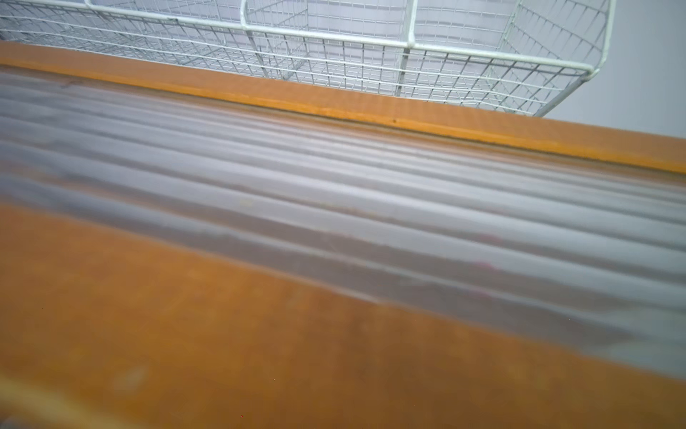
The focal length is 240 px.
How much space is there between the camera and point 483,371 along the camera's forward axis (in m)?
0.026

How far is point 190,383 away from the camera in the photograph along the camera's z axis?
23mm

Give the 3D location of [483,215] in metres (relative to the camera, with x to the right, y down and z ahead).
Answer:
(0.026, 0.001, 0.045)

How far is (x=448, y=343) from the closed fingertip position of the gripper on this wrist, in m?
0.077

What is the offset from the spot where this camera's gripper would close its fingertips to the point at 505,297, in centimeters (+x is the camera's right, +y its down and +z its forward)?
(2.2, -3.9, -6.2)

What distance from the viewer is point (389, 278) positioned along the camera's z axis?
1.36 inches

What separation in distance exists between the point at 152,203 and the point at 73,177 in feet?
0.059

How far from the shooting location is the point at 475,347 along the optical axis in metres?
0.028

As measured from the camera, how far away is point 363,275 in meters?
0.035

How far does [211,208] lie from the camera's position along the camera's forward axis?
1.67 inches

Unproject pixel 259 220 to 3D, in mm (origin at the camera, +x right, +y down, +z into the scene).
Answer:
(-15, 2, 41)

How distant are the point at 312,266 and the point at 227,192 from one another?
2.3 cm

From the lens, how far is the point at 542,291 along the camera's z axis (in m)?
0.035

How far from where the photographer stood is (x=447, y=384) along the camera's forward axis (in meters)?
0.025

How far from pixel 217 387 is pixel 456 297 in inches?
1.16

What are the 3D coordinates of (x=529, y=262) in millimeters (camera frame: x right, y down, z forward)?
(29, 8, 38)

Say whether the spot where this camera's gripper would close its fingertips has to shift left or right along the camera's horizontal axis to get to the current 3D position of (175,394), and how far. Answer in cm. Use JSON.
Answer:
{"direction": "left", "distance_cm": 1.6}

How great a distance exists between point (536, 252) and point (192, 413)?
0.051 metres

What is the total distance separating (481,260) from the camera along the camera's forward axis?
3.8cm
